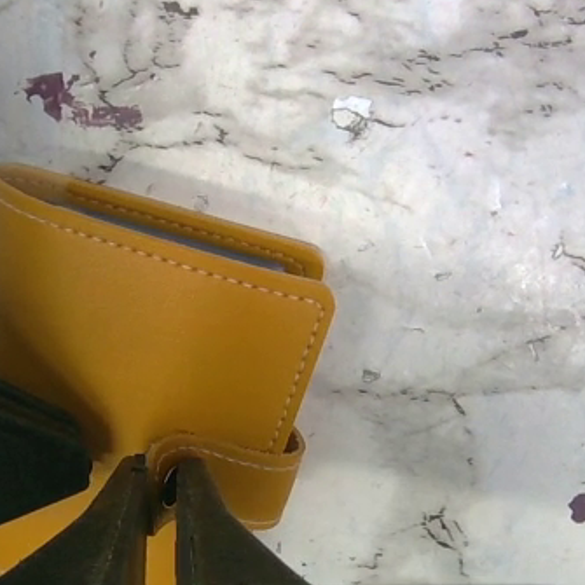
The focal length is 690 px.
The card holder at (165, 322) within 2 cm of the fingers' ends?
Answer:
No.
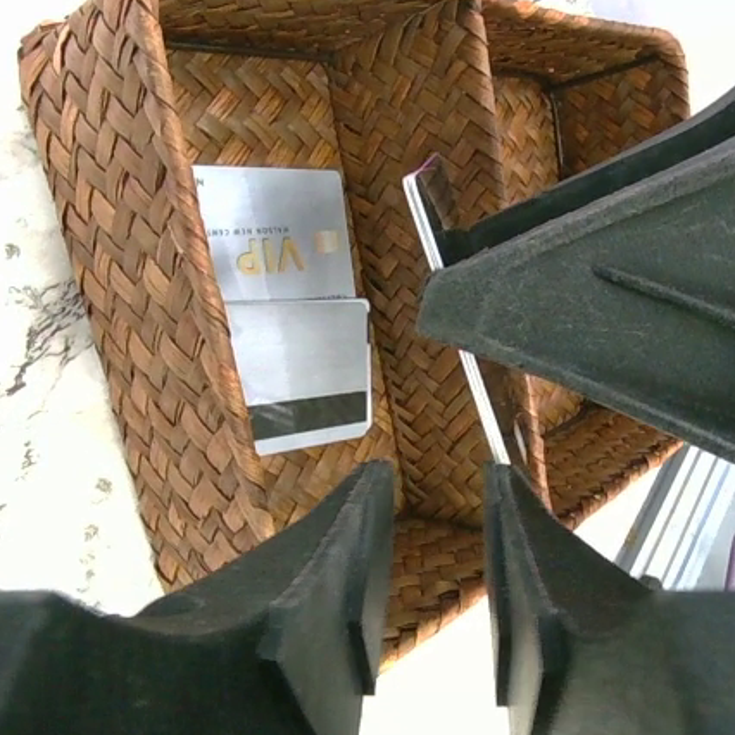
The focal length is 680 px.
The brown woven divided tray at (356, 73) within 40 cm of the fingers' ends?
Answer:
Yes.
